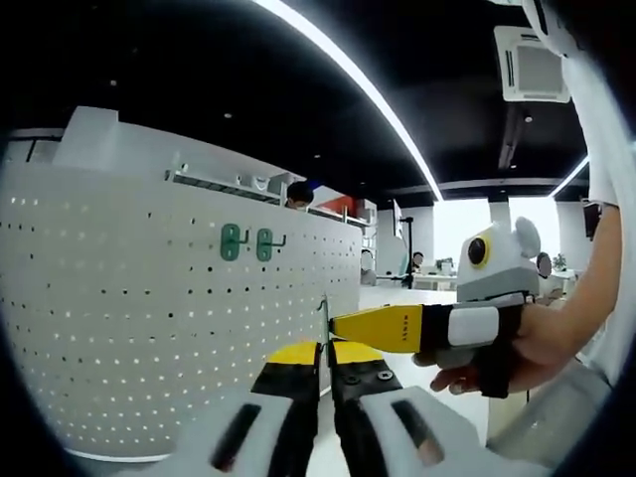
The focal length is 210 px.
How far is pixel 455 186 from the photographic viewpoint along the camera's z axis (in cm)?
411.8

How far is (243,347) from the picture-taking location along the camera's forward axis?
0.797ft

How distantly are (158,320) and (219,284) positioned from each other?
87 mm

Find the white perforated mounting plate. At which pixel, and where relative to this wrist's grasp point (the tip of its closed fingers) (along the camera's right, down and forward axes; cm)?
[150, 328], offset (-17.5, 3.9, 2.7)

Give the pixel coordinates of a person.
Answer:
(295, 194)

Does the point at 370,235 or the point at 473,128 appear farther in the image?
the point at 370,235

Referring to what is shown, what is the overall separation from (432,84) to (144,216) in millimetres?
2704

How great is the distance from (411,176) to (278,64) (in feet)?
11.352

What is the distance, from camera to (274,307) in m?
0.287

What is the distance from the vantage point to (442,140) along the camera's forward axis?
8.767 ft

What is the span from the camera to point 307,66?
5.051 ft

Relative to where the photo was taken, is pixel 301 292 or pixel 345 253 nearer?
pixel 301 292

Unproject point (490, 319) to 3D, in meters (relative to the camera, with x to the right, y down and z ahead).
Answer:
(0.089, 0.040, 0.078)

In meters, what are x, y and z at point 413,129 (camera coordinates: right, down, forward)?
(1.364, -1.665, 2.554)

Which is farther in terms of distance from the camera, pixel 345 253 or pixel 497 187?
pixel 497 187

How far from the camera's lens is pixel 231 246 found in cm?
23.6

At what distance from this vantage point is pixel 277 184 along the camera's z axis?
286.0 centimetres

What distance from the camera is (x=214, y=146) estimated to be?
7.989 feet

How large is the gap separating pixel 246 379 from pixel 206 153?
114.35 inches
